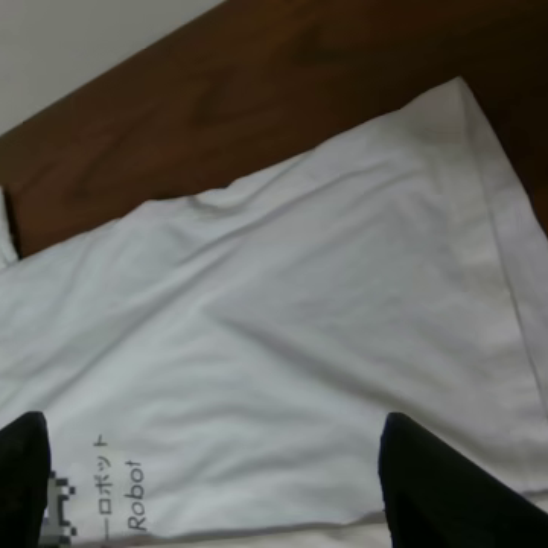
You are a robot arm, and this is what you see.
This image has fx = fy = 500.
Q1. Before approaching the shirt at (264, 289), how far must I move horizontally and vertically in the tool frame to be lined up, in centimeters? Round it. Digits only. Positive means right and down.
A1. +3, +8

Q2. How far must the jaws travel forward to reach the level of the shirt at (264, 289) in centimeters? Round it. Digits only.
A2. 24

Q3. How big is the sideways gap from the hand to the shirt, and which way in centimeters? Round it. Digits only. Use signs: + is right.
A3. +3

